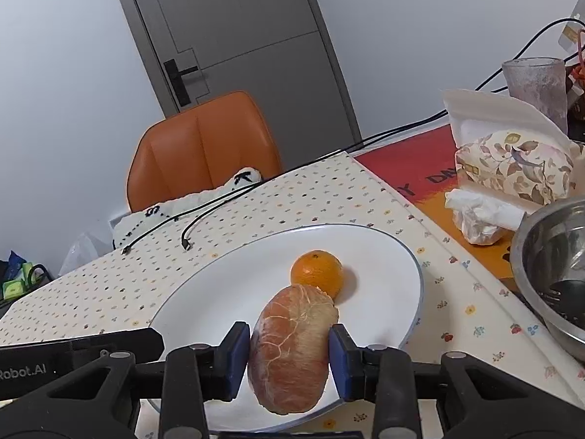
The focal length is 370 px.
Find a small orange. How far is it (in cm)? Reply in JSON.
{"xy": [320, 269], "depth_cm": 26.7}
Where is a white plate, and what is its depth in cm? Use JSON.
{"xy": [380, 300], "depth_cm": 24.7}
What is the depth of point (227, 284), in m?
0.319
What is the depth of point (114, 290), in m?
0.450
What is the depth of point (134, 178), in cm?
97.1
